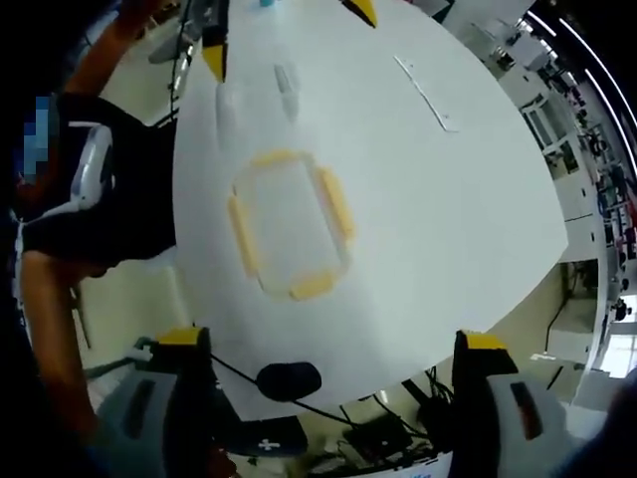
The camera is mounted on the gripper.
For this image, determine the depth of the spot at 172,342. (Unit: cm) I'd say 6.8 centimetres.
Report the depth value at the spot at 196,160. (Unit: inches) The camera is 11.7 inches from the spot at 196,160.
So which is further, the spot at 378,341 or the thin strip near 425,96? The farther one is the thin strip near 425,96.
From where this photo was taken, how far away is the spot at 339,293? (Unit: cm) About 29.7 centimetres.
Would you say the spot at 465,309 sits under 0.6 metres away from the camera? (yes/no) yes
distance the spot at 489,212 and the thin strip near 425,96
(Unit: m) My estimate is 0.312 metres.
